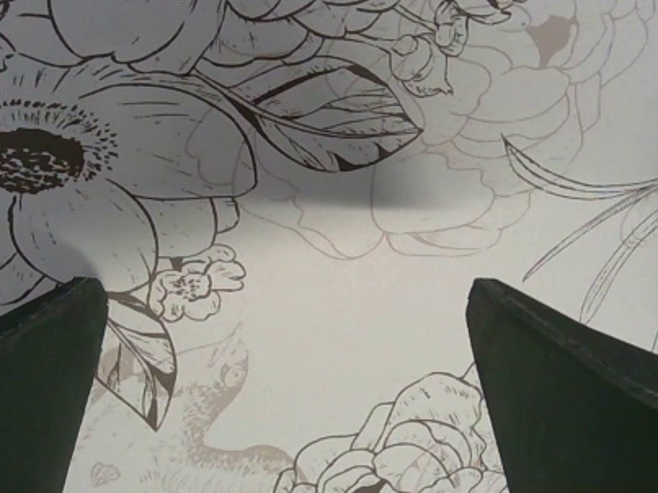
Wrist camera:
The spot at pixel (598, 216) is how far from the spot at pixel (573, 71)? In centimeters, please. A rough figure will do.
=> About 5 centimeters, straight-line.
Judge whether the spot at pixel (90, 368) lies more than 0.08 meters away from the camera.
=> Yes
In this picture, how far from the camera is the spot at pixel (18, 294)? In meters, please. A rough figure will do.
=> It's 0.14 meters away.
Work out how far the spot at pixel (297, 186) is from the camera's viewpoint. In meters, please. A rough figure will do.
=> 0.16 meters from the camera.
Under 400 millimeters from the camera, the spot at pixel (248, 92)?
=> Yes
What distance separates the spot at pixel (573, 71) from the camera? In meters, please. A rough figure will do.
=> 0.17 meters or so.
